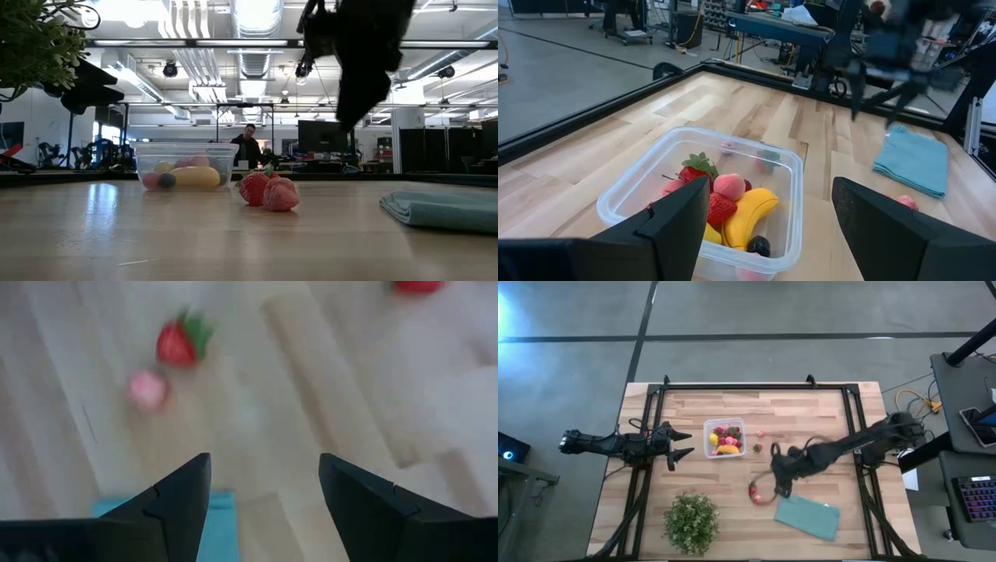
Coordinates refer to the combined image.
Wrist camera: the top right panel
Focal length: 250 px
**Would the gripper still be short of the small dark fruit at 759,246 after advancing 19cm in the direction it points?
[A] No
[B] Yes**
[A] No

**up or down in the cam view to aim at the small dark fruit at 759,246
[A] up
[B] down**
[B] down

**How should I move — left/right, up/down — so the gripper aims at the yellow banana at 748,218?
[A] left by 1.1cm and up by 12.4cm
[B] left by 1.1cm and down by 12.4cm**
[B] left by 1.1cm and down by 12.4cm

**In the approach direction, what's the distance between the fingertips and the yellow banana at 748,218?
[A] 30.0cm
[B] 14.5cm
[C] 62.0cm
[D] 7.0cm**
[B] 14.5cm

